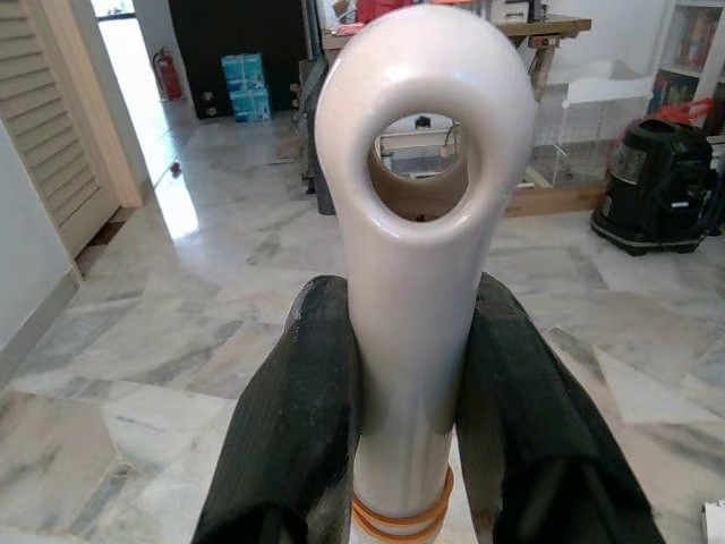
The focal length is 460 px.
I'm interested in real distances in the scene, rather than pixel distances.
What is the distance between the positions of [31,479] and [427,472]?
120.0 centimetres

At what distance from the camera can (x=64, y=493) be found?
940 mm

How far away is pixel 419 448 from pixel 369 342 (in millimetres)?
31

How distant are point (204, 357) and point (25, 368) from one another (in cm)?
49.3

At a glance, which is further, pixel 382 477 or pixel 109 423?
pixel 109 423

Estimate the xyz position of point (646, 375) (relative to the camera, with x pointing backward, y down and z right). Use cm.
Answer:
(-109.7, 25.5, 66.6)

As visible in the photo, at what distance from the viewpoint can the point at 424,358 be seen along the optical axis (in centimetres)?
7.1

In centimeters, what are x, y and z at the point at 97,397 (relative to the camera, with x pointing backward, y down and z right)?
(-115.1, 32.2, -67.6)

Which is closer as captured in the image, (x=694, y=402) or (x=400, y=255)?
(x=400, y=255)

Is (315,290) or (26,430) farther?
(26,430)

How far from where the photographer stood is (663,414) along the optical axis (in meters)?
1.00

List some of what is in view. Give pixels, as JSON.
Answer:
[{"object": "pale broom handle", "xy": [421, 226]}]

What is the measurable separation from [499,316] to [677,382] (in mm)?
1245

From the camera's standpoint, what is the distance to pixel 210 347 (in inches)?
50.54

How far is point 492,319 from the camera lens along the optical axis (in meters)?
0.08

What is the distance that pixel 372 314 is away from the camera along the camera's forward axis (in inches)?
2.73

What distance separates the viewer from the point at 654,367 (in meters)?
1.12

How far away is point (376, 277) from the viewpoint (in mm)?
65
